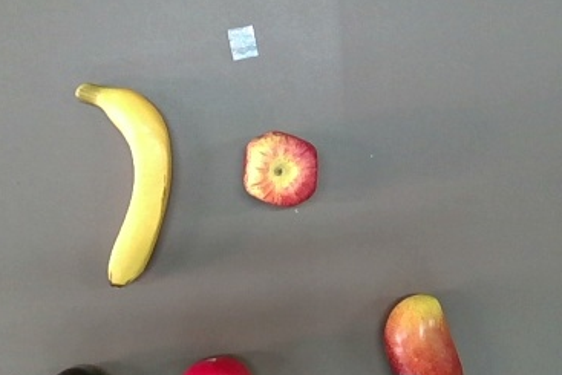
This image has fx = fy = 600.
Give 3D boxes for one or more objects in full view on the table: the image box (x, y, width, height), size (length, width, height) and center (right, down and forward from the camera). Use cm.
yellow banana: [75, 84, 97, 202], [18.2, 7.7, 3.5], [-13.5, -0.7, 54.7] cm

